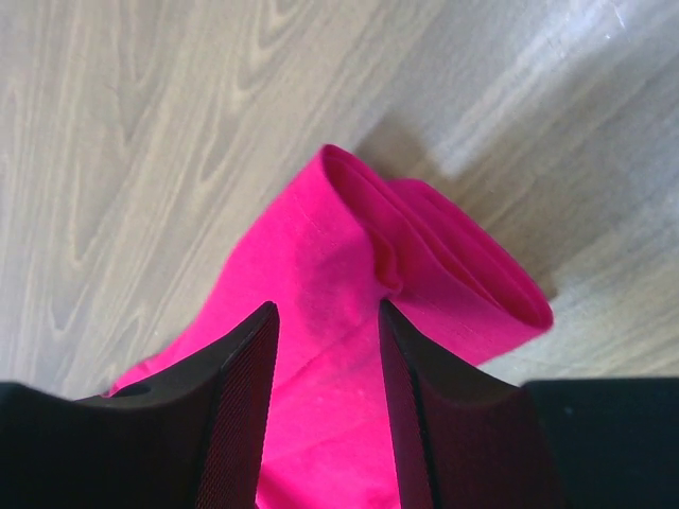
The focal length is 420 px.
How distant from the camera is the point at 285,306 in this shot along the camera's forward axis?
18.0 cm

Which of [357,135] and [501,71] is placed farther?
[357,135]

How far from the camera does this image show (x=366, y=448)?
0.233 m

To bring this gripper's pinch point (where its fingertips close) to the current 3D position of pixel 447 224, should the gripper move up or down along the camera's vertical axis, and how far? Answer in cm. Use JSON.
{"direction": "up", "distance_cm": 3.2}

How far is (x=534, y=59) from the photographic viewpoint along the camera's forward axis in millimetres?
138

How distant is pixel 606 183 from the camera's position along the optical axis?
14.1 cm

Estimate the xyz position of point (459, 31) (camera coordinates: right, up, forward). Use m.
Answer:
(0.041, 0.079, 0.146)

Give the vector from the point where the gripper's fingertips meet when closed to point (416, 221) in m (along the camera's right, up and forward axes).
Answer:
(0.033, 0.033, 0.006)

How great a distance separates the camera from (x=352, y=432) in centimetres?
23.0

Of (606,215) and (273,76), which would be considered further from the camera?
(273,76)

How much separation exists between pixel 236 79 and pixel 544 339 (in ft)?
0.590

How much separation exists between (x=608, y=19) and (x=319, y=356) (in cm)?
16.4

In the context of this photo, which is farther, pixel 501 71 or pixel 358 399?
pixel 358 399

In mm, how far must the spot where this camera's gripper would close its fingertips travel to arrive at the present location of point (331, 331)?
33

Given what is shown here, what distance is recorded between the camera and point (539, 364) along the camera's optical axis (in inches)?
6.87

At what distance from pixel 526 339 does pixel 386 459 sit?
118 millimetres

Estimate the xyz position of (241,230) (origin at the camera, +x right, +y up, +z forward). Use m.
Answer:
(-0.055, 0.015, 0.231)

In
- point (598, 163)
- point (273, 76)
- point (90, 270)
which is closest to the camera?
point (598, 163)

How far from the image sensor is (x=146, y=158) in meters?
0.247

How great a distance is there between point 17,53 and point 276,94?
0.687 ft

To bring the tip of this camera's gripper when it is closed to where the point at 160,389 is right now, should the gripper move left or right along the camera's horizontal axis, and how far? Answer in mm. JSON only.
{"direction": "left", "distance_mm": 28}

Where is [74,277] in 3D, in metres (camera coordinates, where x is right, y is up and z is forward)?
(-0.219, -0.016, 0.340)

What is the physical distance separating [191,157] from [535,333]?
0.625ft

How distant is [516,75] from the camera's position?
0.142 metres

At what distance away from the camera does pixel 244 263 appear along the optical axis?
6.96 inches

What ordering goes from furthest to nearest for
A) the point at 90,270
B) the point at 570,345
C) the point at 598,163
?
the point at 90,270 > the point at 570,345 > the point at 598,163

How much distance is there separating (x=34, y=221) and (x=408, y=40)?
1.106 feet
